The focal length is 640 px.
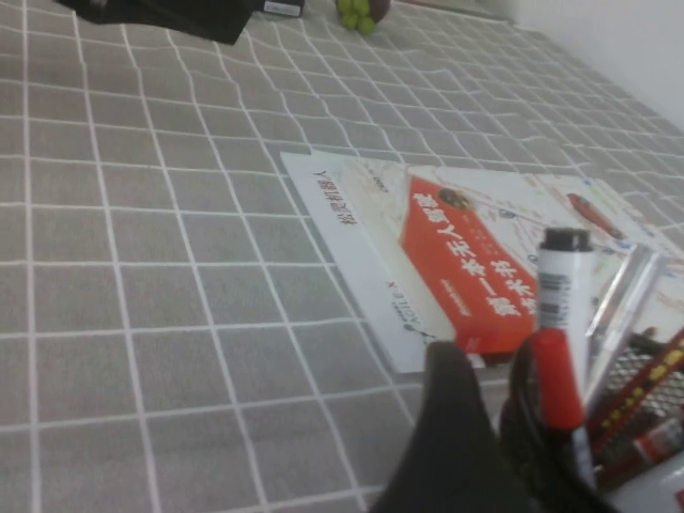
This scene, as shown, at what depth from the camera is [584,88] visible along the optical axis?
33.84 inches

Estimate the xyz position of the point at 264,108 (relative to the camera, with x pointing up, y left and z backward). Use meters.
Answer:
(0.128, 0.057, -0.534)

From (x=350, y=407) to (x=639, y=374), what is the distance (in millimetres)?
128

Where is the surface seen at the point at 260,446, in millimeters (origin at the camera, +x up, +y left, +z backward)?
(-76, 30, -268)

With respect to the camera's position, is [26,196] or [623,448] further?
[26,196]

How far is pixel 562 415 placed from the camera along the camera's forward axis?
0.551ft

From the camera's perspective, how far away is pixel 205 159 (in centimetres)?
44.1

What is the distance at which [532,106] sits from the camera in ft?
2.42

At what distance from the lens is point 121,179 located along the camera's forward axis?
395 mm

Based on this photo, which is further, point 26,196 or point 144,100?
point 144,100

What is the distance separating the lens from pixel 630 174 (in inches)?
25.56

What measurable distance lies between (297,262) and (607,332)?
200 millimetres

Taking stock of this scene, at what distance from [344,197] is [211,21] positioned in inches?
6.69

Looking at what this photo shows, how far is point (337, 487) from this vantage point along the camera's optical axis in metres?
0.26

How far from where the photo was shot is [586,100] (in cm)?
81.6

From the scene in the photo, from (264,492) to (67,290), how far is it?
13.8 centimetres

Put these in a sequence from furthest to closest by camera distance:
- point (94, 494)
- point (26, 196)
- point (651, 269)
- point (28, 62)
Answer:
point (28, 62), point (26, 196), point (94, 494), point (651, 269)

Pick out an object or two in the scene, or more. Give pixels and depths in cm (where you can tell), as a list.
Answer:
- marker [558, 310]: 18.9 cm
- holder [641, 364]
